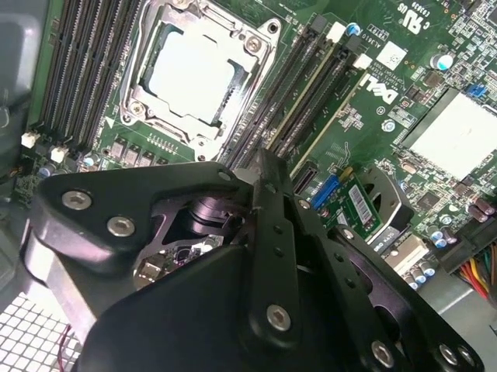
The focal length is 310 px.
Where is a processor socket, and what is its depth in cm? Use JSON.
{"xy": [199, 65], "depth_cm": 17.9}
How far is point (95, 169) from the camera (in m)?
0.222
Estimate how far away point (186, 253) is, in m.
0.251
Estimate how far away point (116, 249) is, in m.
0.067
